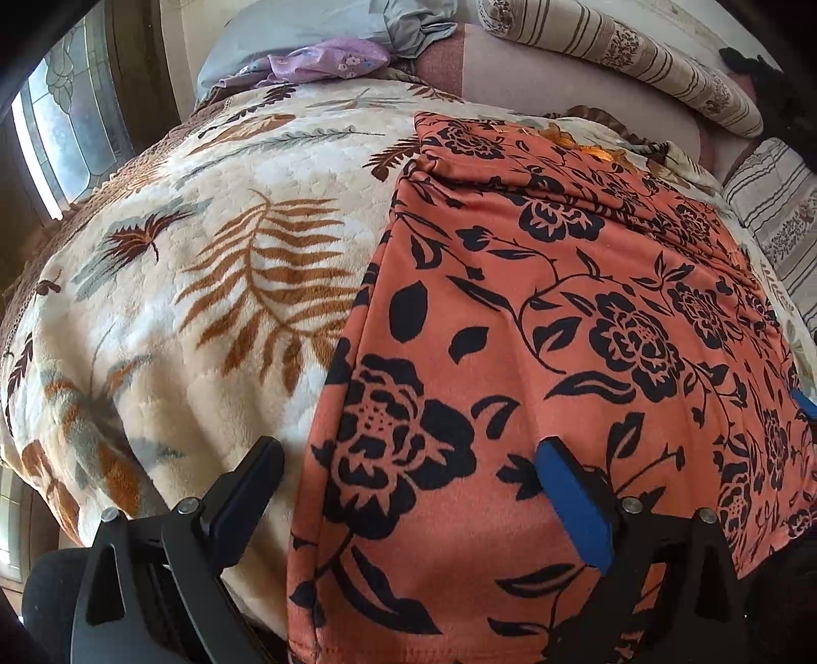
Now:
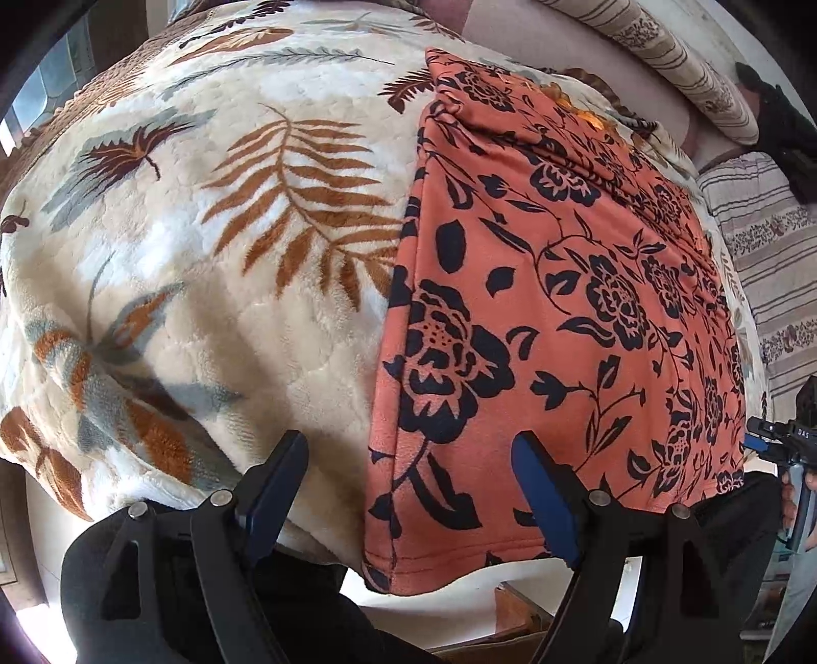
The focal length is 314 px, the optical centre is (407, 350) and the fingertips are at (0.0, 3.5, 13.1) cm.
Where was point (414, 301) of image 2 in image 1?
[353, 379]
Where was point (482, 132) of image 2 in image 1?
[467, 185]
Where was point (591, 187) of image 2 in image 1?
[594, 218]
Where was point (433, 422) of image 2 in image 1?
[359, 516]
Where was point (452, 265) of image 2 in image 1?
[407, 333]
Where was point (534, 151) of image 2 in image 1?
[528, 194]
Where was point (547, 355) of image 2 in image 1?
[527, 432]
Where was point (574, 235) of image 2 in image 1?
[574, 275]
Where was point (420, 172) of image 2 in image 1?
[385, 236]
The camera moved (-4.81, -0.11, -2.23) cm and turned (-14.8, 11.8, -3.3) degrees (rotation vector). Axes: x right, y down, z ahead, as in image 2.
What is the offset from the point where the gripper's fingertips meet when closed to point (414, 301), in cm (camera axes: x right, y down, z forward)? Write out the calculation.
Same point in image 1: (353, 379)
Lens distortion: small
Corrected for the turn = (353, 379) rotated by (14.8, -11.8, 3.3) degrees = (282, 291)
Disparity in x = 282 − 414 = -132 px
Pixels from centre = 282 − 407 = -125 px
Depth = (focal length × move right − pixels from centre × move ahead) ÷ disparity = (314 × (-4.81) − (-125) × (-2.23)) ÷ (-132) = (-1510.34 − 278.75) ÷ (-132) = -1789.09 ÷ (-132) = 13.6 cm
Right of the camera = (x − centre x) × depth ÷ focal length = (414 − 407) × 13.6 ÷ 314 = 0.3 cm
Down from the camera = (y − centre y) × depth ÷ focal length = (301 − 350) × 13.6 ÷ 314 = -2.1 cm
From the fingertips = (right, down, depth) − fingertips = (0.3, -2.1, 13.6) − (0.0, 3.5, 13.1) = (0.3, -5.6, 0.5) cm
Would closing now pinch that exact spot? no
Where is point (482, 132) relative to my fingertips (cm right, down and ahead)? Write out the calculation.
Same point in image 1: (467, 185)
Lens distortion: too large to triangulate
Depth ≈ 19.3 cm
Right of the camera ≈ 5.7 cm
Down from the camera ≈ -16.7 cm
From the fingertips = (right, down, depth) − fingertips = (5.7, -16.7, 19.3) − (0.0, 3.5, 13.1) = (5.7, -20.2, 6.2) cm
Would closing now pinch that exact spot? no
